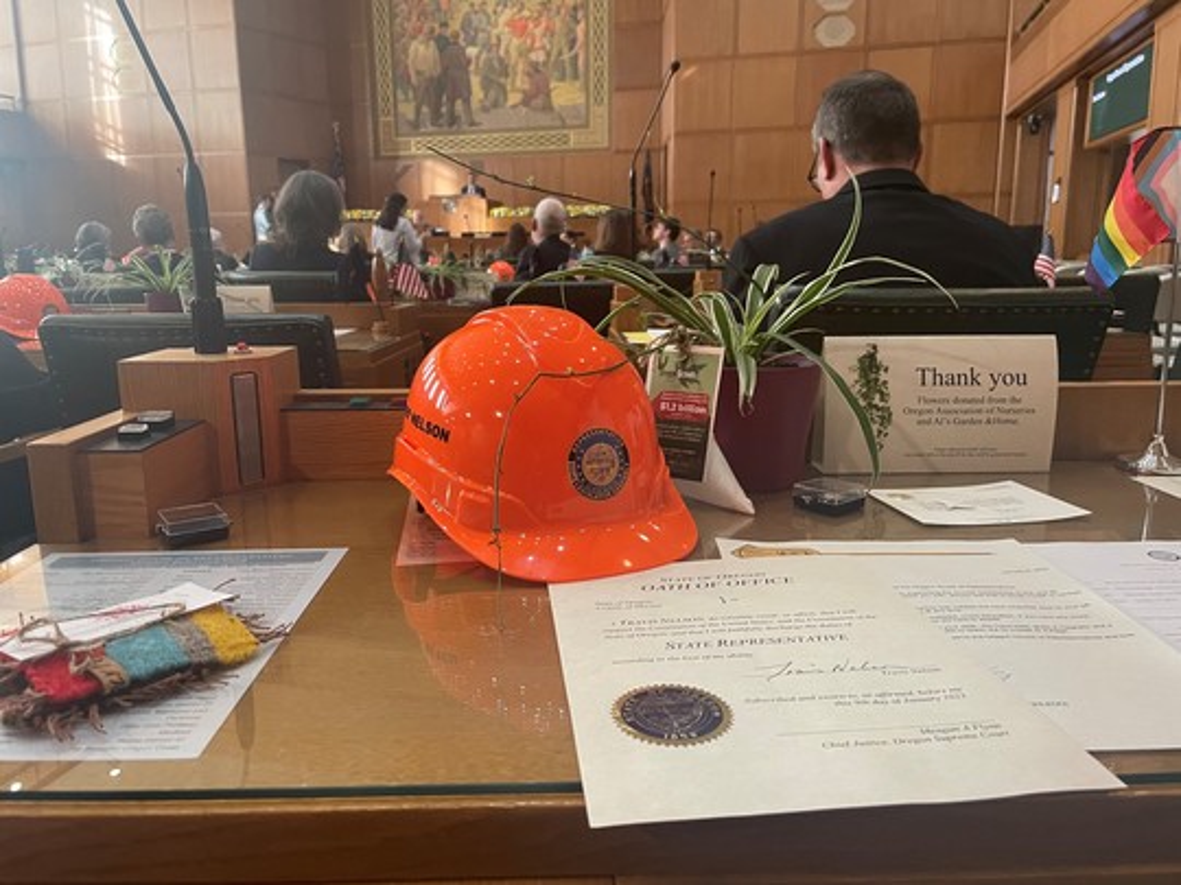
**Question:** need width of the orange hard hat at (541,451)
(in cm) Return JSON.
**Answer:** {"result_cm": 20.9}

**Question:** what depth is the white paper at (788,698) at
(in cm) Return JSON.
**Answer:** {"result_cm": 65.5}

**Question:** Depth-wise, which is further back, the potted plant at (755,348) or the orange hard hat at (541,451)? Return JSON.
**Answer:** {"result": "potted plant"}

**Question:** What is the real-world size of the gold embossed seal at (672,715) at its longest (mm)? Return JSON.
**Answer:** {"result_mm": 60}

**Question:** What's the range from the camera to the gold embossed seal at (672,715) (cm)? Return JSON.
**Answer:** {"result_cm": 64.4}

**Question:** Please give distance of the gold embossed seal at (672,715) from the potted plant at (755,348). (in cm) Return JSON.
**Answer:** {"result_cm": 40.5}

